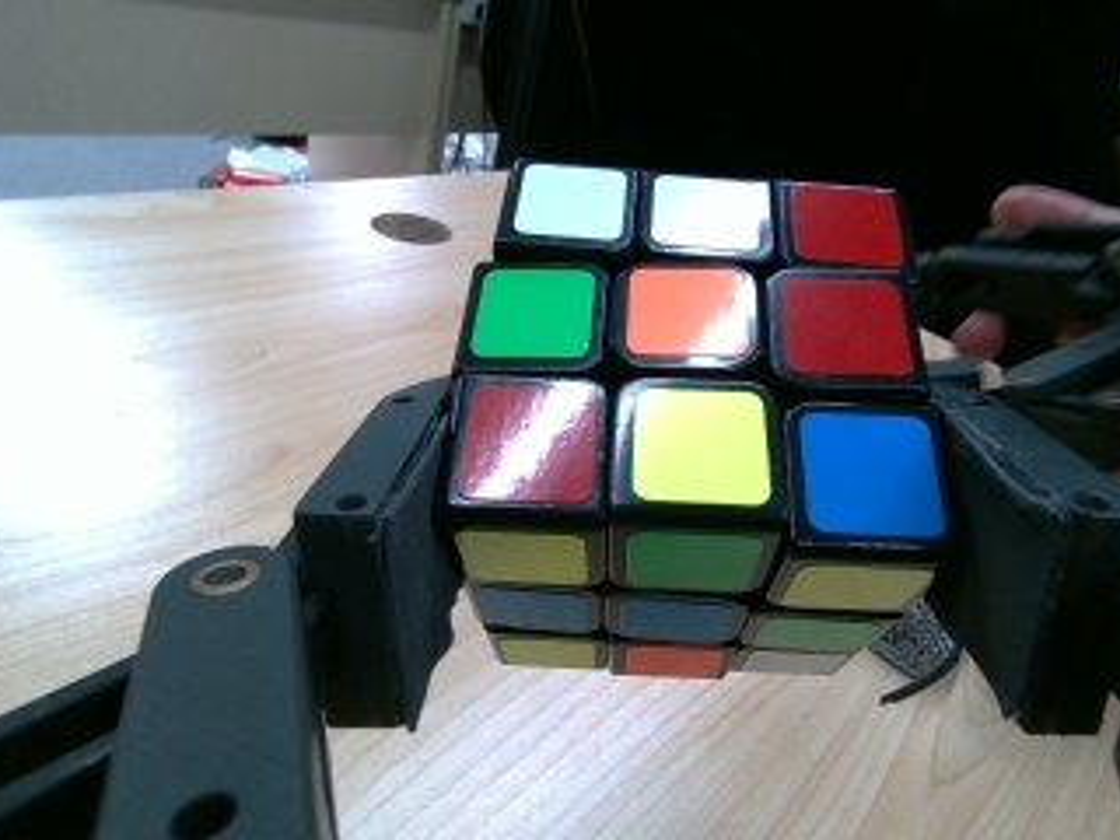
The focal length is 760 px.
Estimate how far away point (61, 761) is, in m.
0.062
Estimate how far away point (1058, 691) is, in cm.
7.4
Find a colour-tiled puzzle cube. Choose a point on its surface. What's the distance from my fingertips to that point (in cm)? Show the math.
Where the fingertips would meet: pixel (672, 433), depth ≈ 11.2 cm
Colour-tiled puzzle cube: pixel (694, 519), depth ≈ 8.4 cm
Ahead = object depth - fingertip depth = 8.4 - 11.2 = -2.8 cm
Right of the fingertips ≈ 0.0 cm
Down from the fingertips ≈ 0.9 cm
Distance = √(ahead² + right² + down²) = √((-2.8)² + 0.0² + 0.9²) = 2.9 cm
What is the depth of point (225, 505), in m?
0.239
